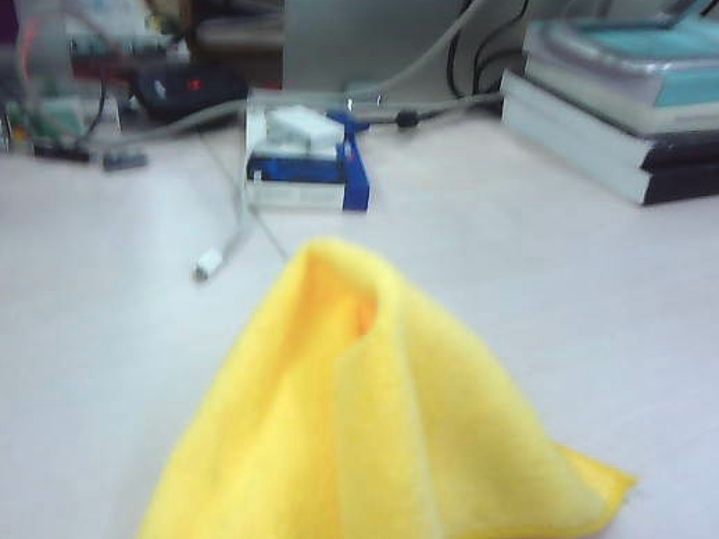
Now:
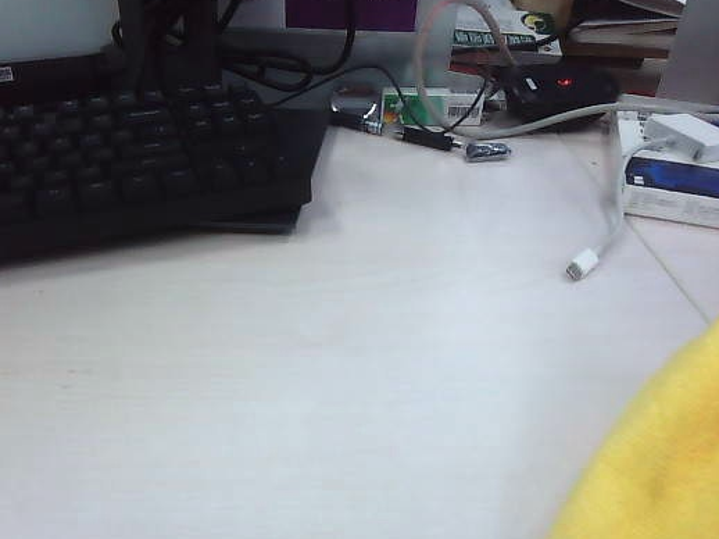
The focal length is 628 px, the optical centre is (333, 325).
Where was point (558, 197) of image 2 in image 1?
[194, 199]
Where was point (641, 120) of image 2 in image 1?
[266, 113]
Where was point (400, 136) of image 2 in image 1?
[32, 152]
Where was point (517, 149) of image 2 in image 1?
[155, 153]
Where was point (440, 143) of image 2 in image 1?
[77, 155]
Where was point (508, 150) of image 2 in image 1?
[144, 156]
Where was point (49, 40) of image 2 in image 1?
out of view
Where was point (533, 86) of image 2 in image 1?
[162, 89]
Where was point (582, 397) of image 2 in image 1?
[198, 394]
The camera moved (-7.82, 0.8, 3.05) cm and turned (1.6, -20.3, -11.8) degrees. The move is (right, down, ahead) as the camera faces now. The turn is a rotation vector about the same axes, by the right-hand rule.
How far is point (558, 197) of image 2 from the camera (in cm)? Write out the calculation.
Match in image 1: (194, 199)
Lens distortion: small
With the camera's turn undone = (194, 199) rotated by (-1.6, 20.3, 11.8) degrees = (444, 216)
Shift in x = 444 - 558 = -114 px
Pixels from centre = 444 - 333 = 111 px
Depth = (focal length * move right - pixels from centre * move ahead) / shift = (628 * (-7.82) - 111 * 3.05) / (-114) = (-4910.96 - 338.55) / (-114) = -5249.51 / (-114) = 46.0 cm
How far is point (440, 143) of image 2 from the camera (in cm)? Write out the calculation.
Match in image 1: (77, 155)
Lens distortion: small
With the camera's turn undone = (77, 155) rotated by (-1.6, 20.3, 11.8) degrees = (347, 161)
Shift in x = 347 - 440 = -93 px
Pixels from centre = 347 - 333 = 14 px
Depth = (focal length * move right - pixels from centre * move ahead) / shift = (628 * (-7.82) - 14 * 3.05) / (-93) = (-4910.96 - 42.7) / (-93) = -4953.66 / (-93) = 53.3 cm
